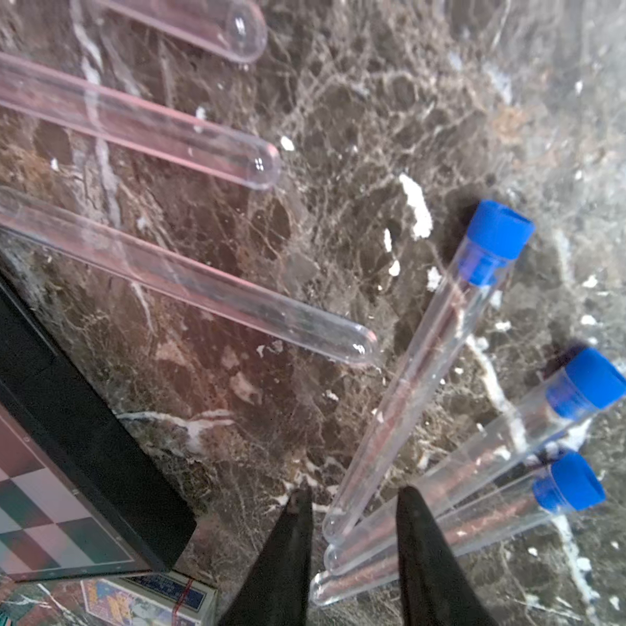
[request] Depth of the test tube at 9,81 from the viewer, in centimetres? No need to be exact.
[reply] 12 centimetres from the camera.
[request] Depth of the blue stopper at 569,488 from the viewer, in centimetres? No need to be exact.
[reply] 13 centimetres from the camera.
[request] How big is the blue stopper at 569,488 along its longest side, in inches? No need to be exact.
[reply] 1 inch end to end.
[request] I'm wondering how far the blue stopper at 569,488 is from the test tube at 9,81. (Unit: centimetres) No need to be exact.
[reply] My estimate is 24 centimetres.
